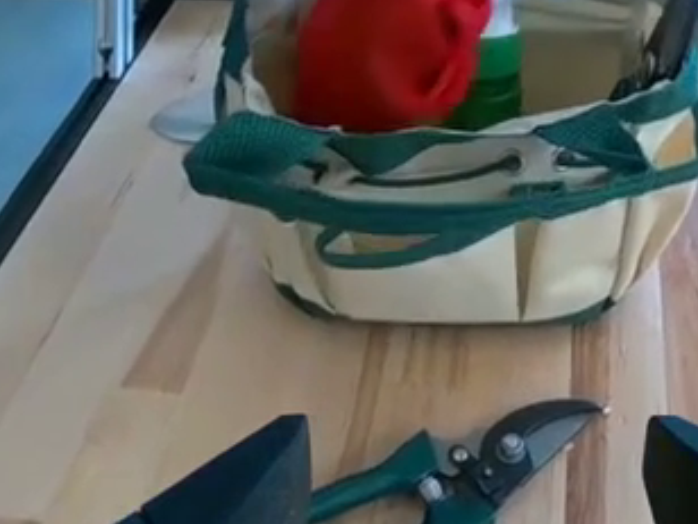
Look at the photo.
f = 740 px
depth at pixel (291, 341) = 14.5 inches
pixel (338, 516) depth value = 11.9 inches
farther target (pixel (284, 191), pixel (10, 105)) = pixel (10, 105)
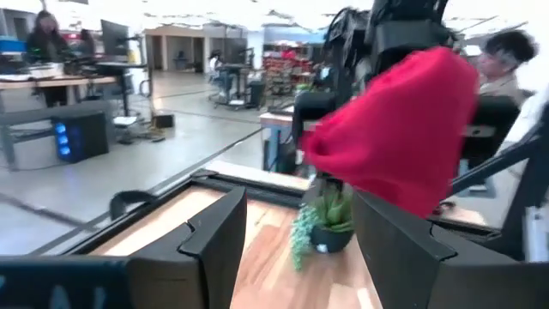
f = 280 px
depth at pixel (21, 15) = 149.0 inches
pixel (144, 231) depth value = 22.4 inches
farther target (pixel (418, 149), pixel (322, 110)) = pixel (322, 110)
